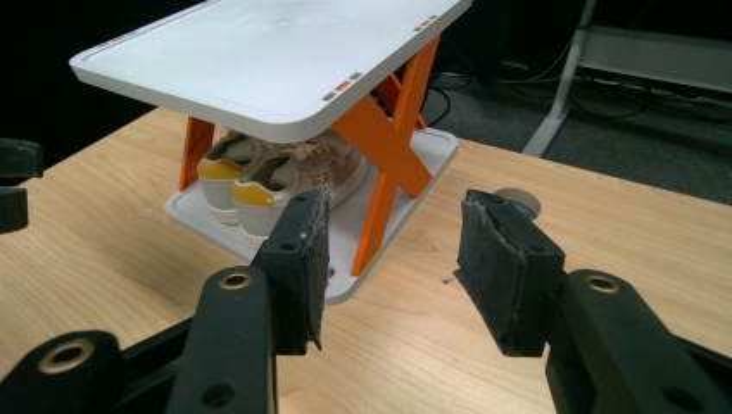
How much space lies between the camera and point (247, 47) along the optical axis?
28.1 centimetres

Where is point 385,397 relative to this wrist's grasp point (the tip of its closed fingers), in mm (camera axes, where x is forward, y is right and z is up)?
(140, 5, -120)

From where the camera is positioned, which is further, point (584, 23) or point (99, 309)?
point (584, 23)

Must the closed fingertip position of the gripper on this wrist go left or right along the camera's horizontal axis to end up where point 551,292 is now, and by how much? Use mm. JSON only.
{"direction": "right", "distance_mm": 30}

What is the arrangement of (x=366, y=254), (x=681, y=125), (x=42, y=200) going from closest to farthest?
(x=366, y=254)
(x=42, y=200)
(x=681, y=125)

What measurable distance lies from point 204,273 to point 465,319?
23.3cm

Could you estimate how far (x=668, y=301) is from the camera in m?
0.282

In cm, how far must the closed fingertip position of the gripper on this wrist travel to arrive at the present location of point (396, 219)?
24.1

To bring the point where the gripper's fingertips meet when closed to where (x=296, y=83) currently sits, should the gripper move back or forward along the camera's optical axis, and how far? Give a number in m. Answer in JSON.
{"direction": "forward", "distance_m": 0.116}

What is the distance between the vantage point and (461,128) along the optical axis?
1.563 m

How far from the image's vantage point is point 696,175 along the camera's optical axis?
1.253 m

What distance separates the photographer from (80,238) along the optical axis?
0.392 m

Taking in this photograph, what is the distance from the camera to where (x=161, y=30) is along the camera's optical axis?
33.1cm

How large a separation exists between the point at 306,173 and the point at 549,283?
0.900 feet

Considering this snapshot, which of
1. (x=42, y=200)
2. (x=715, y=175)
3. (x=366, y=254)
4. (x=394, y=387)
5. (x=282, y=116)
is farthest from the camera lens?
(x=715, y=175)

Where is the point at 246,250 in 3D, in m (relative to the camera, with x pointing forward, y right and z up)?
(0.345, -0.109, -0.040)

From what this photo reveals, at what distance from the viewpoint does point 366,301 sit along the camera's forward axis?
30.7 cm

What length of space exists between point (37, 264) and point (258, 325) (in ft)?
1.448

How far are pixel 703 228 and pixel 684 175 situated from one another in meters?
1.225

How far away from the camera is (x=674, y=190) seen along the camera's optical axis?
47.59 inches

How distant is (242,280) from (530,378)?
24.7cm

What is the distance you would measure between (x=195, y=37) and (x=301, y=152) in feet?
0.418

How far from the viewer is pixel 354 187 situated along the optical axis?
38.2 centimetres

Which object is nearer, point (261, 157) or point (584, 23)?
point (261, 157)

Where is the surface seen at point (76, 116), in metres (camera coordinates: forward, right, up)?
(0.918, -0.710, 0.227)

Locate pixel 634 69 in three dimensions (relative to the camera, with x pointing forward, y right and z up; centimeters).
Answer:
(130.0, 94.5, 48.4)

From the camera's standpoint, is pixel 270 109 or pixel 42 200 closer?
pixel 270 109
